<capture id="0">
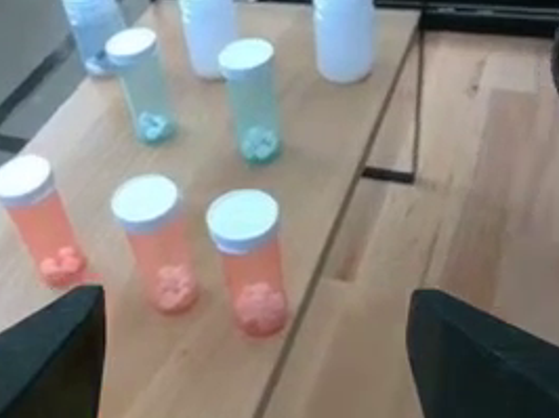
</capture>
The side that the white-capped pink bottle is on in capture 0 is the left.
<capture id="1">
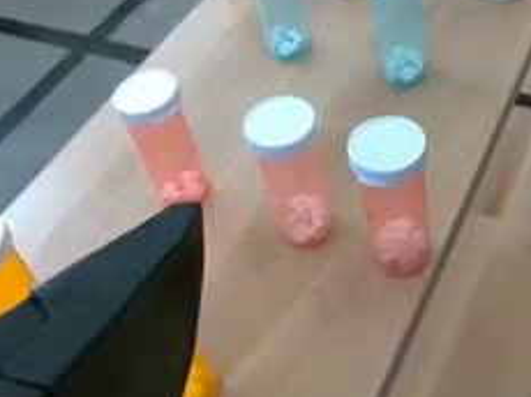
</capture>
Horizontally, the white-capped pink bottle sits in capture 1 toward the right.
